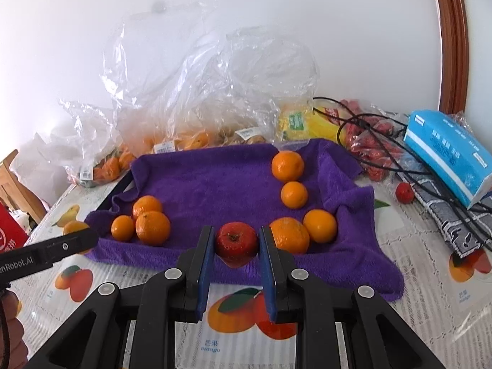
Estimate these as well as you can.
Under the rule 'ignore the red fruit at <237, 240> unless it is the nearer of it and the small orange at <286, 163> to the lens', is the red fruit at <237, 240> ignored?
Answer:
No.
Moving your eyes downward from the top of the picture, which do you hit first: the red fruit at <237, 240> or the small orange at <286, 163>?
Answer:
The small orange.
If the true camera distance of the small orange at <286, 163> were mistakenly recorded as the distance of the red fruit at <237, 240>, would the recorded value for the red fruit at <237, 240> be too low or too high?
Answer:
Too high.
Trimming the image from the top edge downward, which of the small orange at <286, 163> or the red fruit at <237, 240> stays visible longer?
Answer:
The red fruit.
